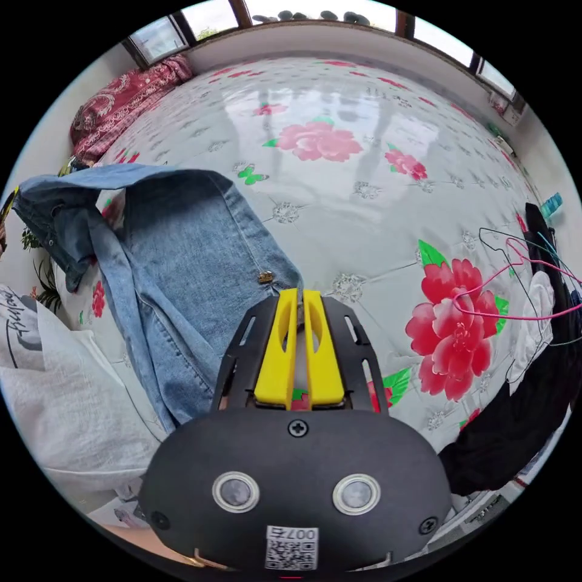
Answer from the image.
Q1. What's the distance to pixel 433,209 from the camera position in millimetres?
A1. about 176 mm

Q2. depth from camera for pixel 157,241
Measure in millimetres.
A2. about 191 mm

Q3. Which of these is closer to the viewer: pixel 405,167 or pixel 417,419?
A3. pixel 417,419

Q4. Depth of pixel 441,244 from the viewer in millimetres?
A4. about 169 mm

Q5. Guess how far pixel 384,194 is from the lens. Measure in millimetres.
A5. about 183 mm

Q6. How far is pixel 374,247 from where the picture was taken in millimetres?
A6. about 176 mm

